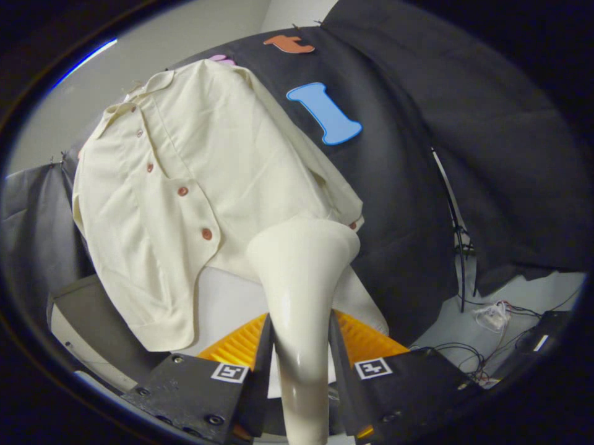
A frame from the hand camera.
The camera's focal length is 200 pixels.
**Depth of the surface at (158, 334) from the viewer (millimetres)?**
Around 212 mm

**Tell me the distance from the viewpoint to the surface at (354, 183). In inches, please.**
Around 24.1 in

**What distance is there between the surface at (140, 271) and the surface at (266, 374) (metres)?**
Around 0.268 m

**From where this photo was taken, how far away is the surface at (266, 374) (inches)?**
Around 2.7 in

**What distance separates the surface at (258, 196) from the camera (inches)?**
Around 9.6 in

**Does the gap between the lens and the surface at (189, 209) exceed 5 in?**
Yes

